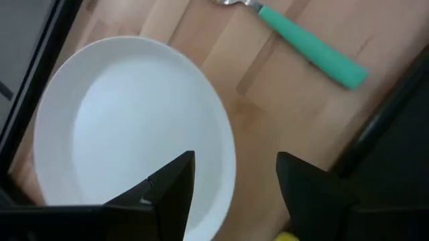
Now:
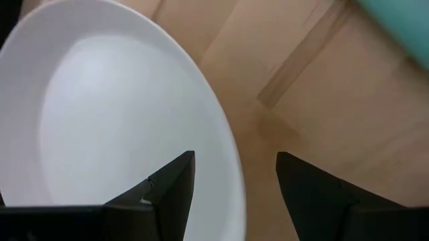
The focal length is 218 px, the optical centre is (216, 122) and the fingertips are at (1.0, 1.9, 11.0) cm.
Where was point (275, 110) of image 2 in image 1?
[247, 96]
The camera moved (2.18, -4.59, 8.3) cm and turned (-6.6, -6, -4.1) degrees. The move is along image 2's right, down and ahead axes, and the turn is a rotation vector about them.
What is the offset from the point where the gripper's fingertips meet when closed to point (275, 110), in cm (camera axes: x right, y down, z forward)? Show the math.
Match in image 1: (247, 96)
Lens distortion: small
Without the rotation = (247, 96) rotated by (6.6, 6, 4.1) degrees = (274, 72)
Shift in y = 72 - 110 = -38 px
Pixels from centre = 72 - 122 = -50 px
Depth = (focal length * move down - pixels from centre * move ahead) / shift = (218 * (-4.59) - (-50) * 8.3) / (-38) = (-1000.62 - (-415)) / (-38) = -585.62 / (-38) = 15.4 cm
Right of the camera = (x - centre x) * depth / focal length = (275 - 216) * 15.4 / 218 = 4.2 cm
Down from the camera = (y - centre y) * depth / focal length = (110 - 122) * 15.4 / 218 = -0.8 cm
From the fingertips = (right, down, depth) - fingertips = (4.2, -0.8, 15.4) - (1.0, 1.9, 11.0) = (3.2, -2.7, 4.4) cm
Between the fingers? no
